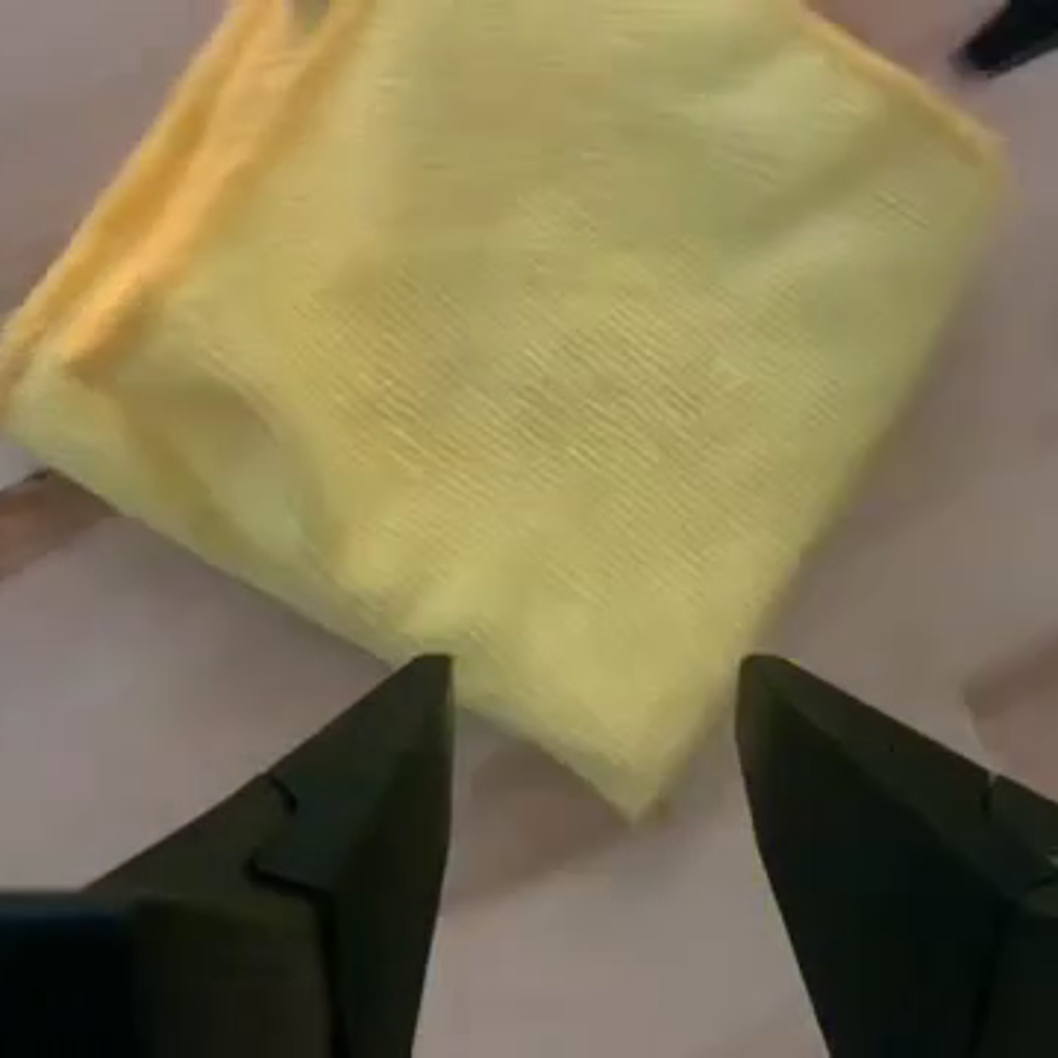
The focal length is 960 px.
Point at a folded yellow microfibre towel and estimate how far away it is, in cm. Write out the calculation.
Location: (518, 383)
Opposite edges: (176, 84), (846, 492)
Span in pixels = sqrt((846 - 176)^2 + (492 - 84)^2) = 784 px
Physical span: about 14.3 cm
Depth = focal length * physical span / span in pixels = 960 * 14.3 / 784 = 17.5 cm
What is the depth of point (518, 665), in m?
0.166
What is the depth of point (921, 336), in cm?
17.3
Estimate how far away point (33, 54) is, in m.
0.178
